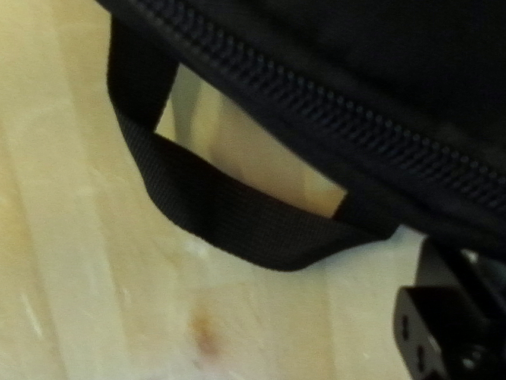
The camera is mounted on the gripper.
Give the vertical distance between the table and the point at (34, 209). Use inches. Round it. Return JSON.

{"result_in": 0}

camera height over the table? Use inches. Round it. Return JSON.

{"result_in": 9}

